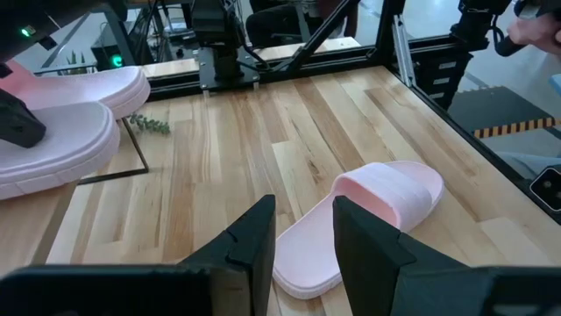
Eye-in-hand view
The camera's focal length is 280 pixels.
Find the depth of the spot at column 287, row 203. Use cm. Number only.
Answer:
40
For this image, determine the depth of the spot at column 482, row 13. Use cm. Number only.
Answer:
66
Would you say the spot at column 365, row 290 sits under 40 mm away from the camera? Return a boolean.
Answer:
False
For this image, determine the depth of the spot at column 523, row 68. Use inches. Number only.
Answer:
99
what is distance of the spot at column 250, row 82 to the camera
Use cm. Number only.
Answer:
61
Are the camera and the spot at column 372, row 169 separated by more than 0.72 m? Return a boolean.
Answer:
False
